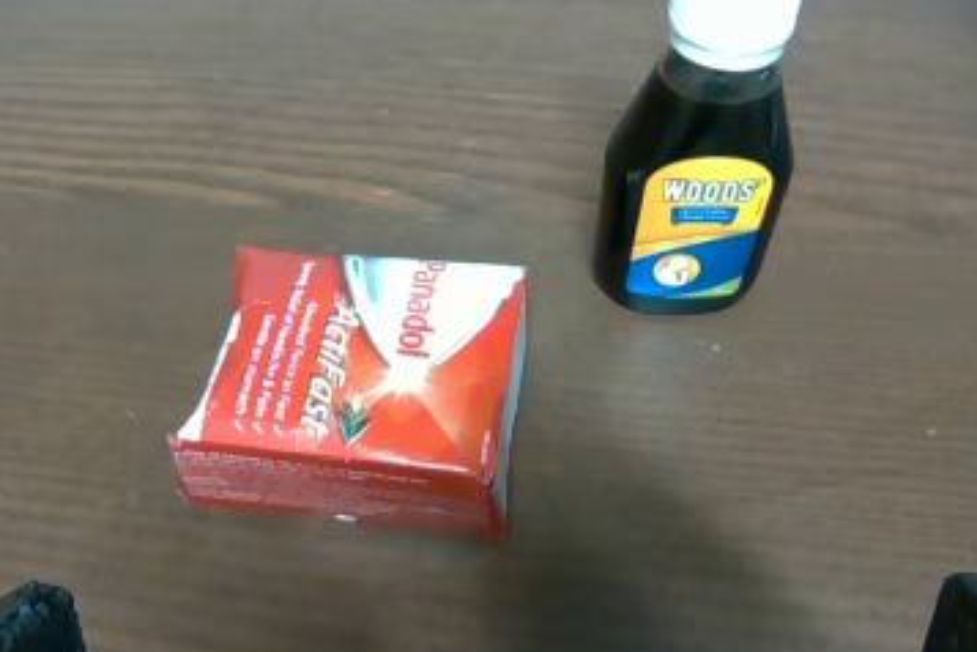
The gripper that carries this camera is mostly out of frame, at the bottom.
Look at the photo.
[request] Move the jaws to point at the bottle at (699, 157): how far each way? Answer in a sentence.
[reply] I'd say 5.7 cm right and 0.5 cm up.
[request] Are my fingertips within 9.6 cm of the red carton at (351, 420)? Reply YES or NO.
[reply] NO
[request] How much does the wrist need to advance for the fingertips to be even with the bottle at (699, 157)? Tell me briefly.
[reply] 15.8 cm or so.
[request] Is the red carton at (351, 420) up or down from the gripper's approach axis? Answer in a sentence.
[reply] Shift down.
